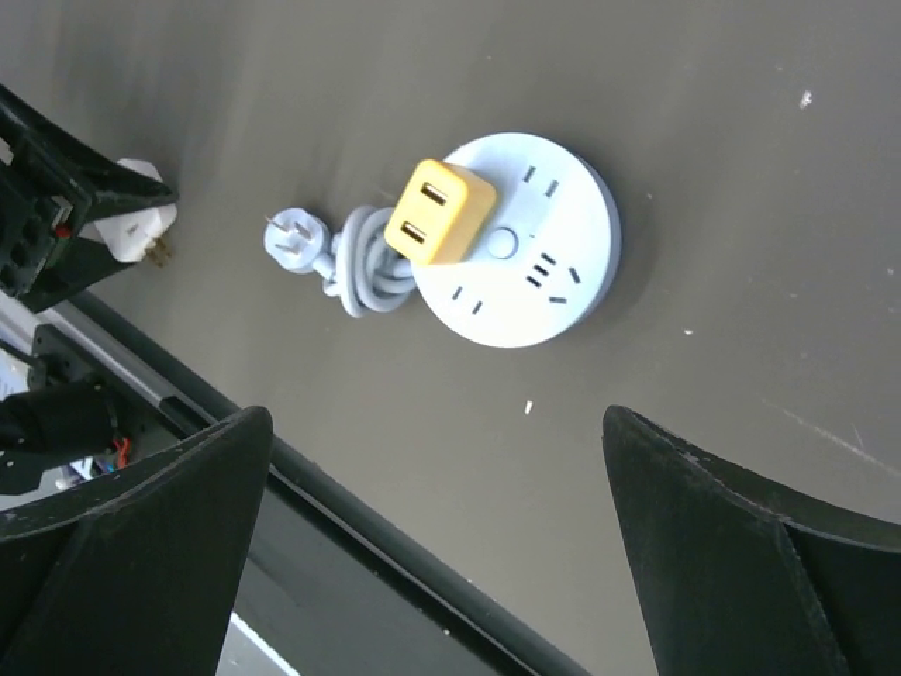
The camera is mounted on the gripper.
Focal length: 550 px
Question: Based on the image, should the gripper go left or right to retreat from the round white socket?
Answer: Left.

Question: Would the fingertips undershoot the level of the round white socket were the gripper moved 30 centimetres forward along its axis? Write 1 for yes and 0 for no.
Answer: 0

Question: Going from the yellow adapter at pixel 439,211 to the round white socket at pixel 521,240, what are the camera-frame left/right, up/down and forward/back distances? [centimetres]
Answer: 3.7 centimetres right; 0.5 centimetres down; 3.4 centimetres forward.

